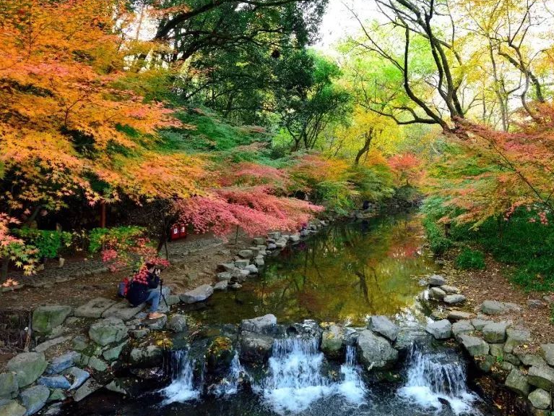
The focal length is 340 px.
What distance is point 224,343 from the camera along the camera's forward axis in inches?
239

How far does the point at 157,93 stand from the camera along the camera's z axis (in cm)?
747

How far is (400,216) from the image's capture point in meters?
23.3

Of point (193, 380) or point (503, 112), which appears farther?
point (503, 112)

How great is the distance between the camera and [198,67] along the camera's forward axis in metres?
12.6

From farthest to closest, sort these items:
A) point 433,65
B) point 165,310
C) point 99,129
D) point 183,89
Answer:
point 433,65 > point 183,89 > point 165,310 > point 99,129

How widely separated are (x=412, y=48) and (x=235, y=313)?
14894mm

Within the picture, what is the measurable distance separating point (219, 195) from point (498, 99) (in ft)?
52.4

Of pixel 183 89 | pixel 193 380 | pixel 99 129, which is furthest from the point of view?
pixel 183 89

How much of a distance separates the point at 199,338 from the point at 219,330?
16.4 inches

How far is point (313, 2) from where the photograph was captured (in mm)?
11243

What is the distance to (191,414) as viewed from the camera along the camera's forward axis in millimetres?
4941

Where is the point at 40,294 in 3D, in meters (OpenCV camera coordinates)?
(-4.57, 1.68, 6.96)

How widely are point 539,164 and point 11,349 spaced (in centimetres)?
911

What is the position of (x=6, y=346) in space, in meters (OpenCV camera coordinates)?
(-4.15, 2.13, 5.57)

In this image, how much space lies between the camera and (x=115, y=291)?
7.61 metres

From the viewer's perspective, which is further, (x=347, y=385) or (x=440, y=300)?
(x=440, y=300)

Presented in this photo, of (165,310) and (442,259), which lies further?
(442,259)

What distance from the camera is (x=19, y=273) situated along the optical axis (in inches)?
302

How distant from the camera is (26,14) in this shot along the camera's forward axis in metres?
5.05

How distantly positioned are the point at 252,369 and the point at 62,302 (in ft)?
12.8

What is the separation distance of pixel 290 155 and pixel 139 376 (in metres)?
11.4

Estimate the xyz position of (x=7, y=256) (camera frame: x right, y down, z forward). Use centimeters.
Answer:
(-397, 72, 536)
